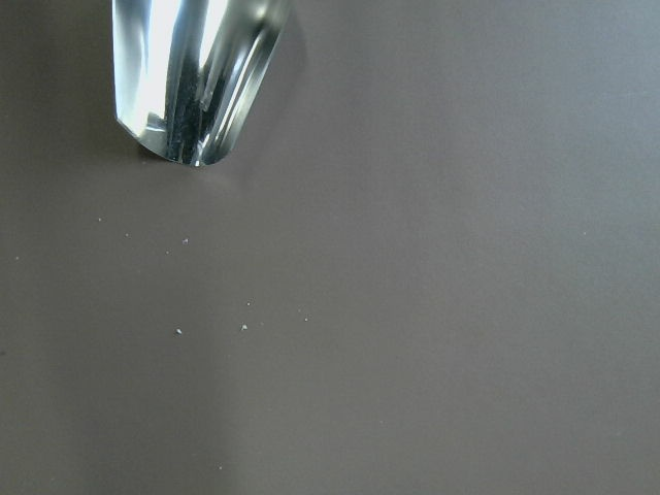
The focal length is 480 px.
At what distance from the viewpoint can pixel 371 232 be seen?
298 millimetres

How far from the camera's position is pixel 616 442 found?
0.304m

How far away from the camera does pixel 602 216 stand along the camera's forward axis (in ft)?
0.996

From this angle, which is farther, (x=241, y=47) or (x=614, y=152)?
(x=614, y=152)

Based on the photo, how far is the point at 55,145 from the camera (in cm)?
29.0

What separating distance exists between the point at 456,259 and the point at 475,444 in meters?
0.117

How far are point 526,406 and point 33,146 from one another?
345 mm

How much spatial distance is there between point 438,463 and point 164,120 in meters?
0.267

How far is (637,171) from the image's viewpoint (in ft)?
1.000

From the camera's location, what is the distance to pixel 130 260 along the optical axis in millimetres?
292

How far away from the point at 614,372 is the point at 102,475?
0.326m

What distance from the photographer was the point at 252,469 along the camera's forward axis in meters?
0.294

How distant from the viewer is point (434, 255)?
0.299m

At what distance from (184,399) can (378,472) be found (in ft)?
0.424

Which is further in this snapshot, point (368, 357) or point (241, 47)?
point (368, 357)

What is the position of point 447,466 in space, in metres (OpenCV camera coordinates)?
(0.073, 0.139, 0.299)

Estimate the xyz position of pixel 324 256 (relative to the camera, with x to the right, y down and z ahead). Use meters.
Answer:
(-0.004, 0.006, 0.296)

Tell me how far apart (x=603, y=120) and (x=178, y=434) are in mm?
332

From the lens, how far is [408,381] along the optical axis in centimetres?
29.8

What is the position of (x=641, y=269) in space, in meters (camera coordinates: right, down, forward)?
(0.199, 0.015, 0.305)
